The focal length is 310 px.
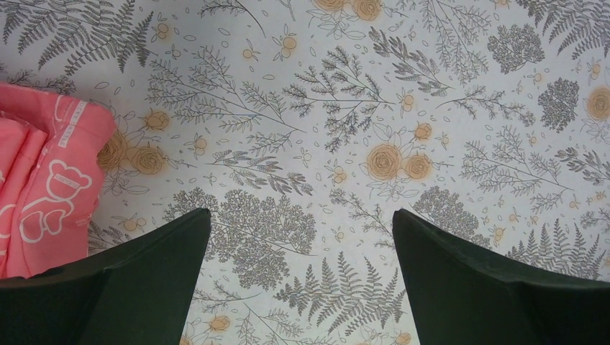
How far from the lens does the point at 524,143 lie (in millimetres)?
366

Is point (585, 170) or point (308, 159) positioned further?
point (585, 170)

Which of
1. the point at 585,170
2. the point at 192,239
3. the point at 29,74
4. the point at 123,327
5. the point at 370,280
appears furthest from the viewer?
the point at 585,170

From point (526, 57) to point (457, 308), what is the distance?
0.38 meters

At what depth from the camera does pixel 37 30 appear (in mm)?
264

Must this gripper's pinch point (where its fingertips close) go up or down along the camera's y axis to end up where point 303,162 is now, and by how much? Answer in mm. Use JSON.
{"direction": "up", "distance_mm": 33}

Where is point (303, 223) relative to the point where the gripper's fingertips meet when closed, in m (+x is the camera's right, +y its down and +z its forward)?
(-0.001, 0.032, 0.182)

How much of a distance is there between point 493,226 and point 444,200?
0.08 metres

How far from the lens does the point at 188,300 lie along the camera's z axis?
12.1 cm

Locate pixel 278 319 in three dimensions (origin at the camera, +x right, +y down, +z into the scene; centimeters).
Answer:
(-3.1, 16.1, 34.3)

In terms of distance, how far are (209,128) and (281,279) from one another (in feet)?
0.58

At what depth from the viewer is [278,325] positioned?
13.53 inches

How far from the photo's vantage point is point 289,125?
31.4 cm

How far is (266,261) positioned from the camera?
33.0 cm

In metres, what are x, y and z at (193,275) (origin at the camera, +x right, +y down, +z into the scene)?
(-0.047, 0.042, 0.130)

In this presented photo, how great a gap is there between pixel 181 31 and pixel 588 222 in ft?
1.75

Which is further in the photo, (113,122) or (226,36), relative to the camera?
(226,36)

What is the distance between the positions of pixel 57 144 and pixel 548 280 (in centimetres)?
29.0

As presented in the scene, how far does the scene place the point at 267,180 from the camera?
0.32 metres

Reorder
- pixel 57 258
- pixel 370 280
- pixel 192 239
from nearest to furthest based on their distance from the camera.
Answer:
pixel 192 239, pixel 57 258, pixel 370 280

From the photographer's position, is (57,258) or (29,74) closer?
(57,258)

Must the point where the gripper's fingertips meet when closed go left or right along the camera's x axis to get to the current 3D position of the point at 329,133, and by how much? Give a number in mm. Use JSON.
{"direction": "right", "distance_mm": 26}

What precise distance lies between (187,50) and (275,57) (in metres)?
0.08

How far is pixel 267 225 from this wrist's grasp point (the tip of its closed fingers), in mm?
183

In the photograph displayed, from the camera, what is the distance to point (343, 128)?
0.32m

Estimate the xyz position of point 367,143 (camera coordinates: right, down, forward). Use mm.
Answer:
(65, -34, 331)

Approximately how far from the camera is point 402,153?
0.34 m
